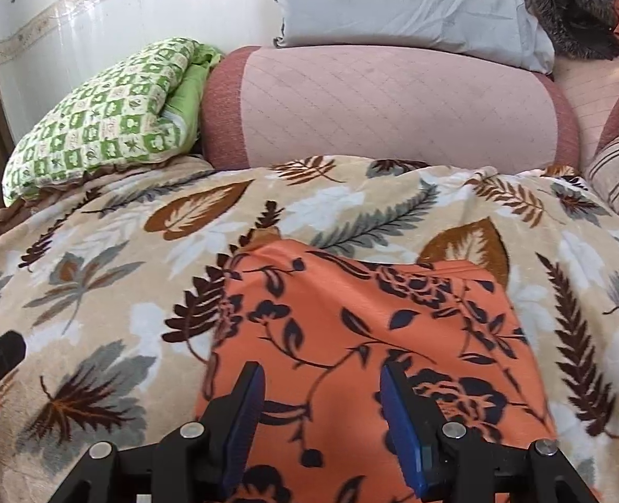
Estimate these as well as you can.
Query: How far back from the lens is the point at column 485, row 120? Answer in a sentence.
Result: Looking through the camera, the point at column 485, row 120 is about 0.497 m away.
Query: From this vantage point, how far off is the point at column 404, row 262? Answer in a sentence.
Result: In this image, the depth of the point at column 404, row 262 is roughly 0.326 m.
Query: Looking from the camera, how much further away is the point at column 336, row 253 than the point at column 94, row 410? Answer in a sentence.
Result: The depth of the point at column 336, row 253 minus the depth of the point at column 94, row 410 comes out to 0.141 m.
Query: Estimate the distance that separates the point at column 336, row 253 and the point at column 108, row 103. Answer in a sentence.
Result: A straight line from the point at column 336, row 253 to the point at column 108, row 103 would be 0.498 m long.
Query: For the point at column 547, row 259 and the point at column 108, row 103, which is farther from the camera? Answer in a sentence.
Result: Comparing the point at column 547, row 259 with the point at column 108, row 103, the object at greater depth is the point at column 108, row 103.
